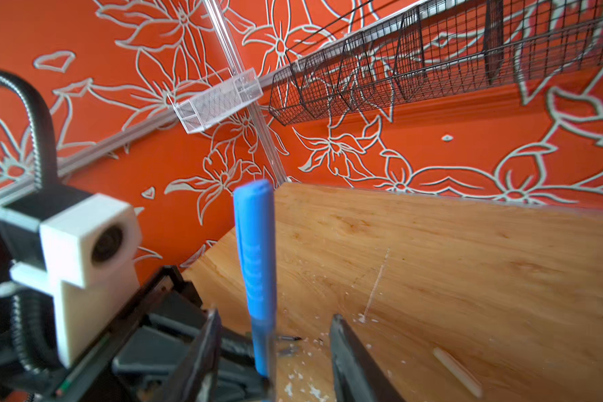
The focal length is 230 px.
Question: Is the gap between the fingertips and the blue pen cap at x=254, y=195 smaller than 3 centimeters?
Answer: no

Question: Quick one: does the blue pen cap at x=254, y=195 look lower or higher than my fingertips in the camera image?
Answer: higher

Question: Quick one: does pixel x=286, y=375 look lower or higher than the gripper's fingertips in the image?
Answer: lower

